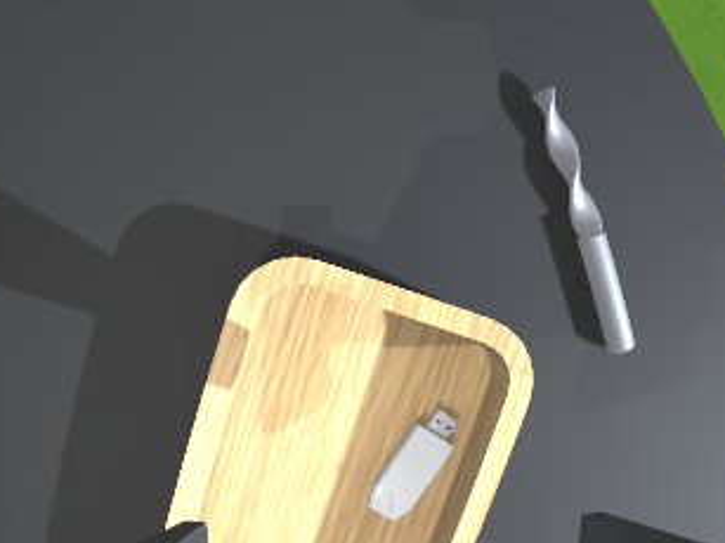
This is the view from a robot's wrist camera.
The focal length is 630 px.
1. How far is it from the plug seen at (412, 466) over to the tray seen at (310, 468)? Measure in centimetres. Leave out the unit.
3
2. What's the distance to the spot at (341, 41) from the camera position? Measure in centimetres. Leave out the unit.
19
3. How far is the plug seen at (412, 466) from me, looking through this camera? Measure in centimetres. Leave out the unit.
18
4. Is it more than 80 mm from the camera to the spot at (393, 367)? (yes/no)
yes
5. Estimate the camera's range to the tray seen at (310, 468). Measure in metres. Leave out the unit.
0.19
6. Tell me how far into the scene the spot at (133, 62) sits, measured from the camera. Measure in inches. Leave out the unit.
7
